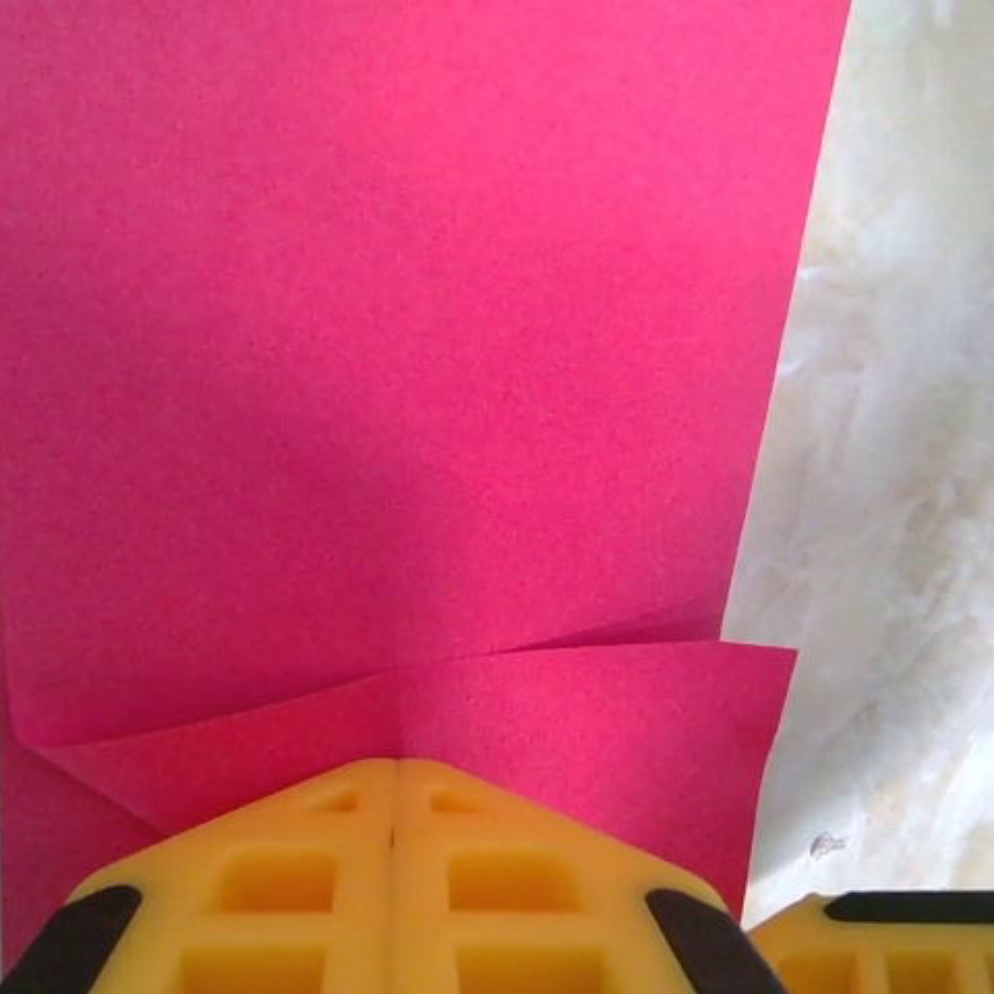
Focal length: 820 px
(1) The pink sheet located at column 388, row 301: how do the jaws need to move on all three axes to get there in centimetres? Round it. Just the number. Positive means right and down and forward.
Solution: (0, -6, 1)
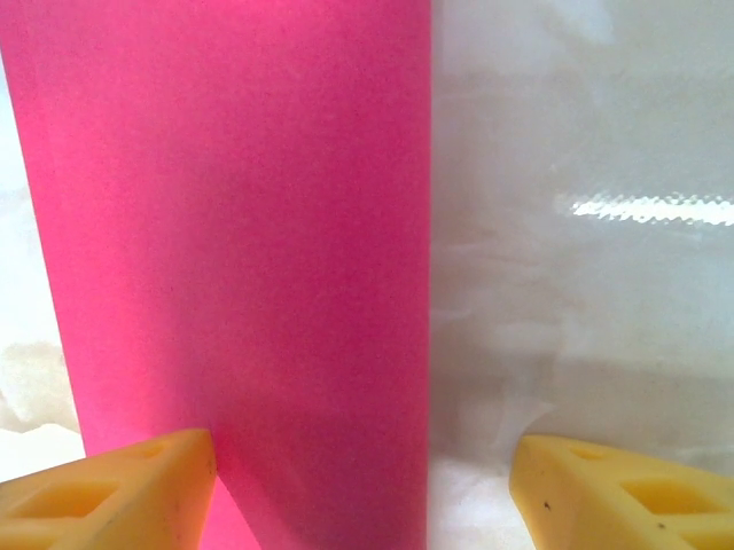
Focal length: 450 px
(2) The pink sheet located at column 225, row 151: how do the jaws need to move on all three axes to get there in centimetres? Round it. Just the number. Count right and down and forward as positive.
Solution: (-3, -6, 1)
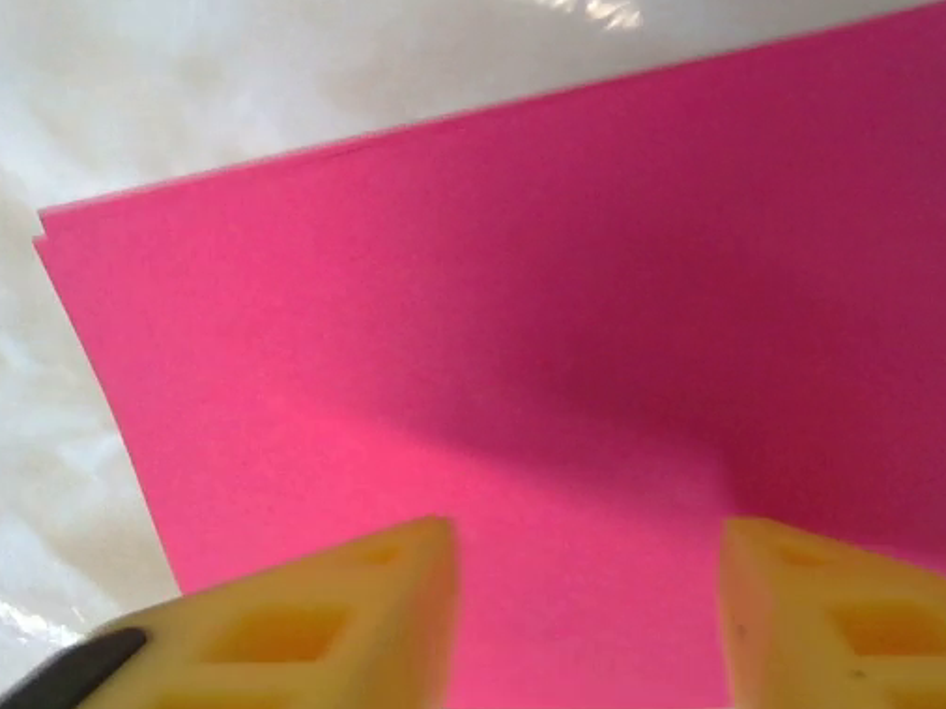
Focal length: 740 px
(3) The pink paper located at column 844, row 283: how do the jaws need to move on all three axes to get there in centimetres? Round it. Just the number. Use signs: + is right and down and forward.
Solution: (3, -3, 1)
